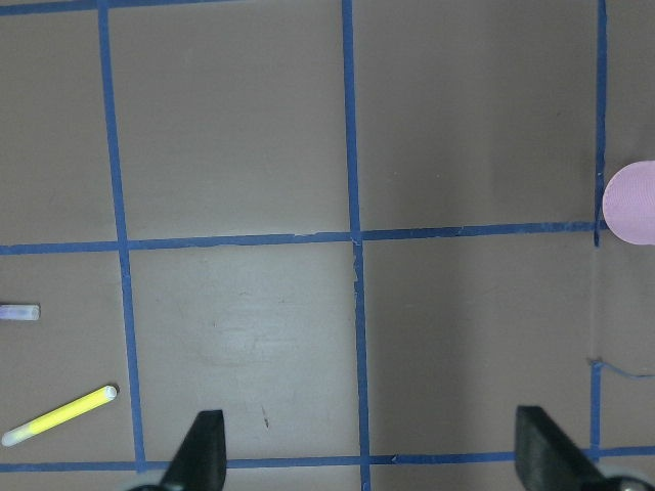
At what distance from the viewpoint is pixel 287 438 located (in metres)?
0.51

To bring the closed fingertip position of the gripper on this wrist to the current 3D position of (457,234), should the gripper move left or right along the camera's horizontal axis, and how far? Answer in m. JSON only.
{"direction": "right", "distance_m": 0.117}

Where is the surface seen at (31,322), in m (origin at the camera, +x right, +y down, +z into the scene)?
(-0.316, 0.080, 0.501)

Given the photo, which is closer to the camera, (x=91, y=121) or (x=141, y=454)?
(x=91, y=121)

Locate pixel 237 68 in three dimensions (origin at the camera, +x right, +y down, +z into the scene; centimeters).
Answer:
(-9.1, -17.8, 47.1)

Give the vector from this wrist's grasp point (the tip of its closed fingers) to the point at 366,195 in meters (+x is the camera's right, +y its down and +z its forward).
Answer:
(0.025, -0.110, 0.319)

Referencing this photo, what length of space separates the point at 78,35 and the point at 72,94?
0.192 ft

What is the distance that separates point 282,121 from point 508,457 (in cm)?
42.3

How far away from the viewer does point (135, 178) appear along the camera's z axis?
48.4 centimetres

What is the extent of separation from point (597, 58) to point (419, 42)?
0.17m

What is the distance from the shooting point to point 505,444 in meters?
0.50

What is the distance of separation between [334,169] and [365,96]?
78 mm

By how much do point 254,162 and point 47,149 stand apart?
0.21 meters

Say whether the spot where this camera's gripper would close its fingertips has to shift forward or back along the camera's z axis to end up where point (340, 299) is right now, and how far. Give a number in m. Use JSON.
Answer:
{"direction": "forward", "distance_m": 0.330}

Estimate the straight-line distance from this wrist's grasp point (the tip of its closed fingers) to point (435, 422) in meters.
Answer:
0.38

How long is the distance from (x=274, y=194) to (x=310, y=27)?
168 mm

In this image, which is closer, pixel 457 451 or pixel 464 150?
pixel 464 150

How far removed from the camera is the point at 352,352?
496mm

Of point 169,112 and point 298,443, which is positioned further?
point 298,443

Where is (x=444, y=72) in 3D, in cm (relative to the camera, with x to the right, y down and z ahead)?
(11.2, -17.2, 46.6)

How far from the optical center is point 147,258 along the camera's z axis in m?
0.49

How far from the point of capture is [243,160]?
18.87 inches

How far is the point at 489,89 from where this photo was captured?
46.6 cm

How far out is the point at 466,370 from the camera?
0.49 m

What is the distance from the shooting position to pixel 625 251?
477mm
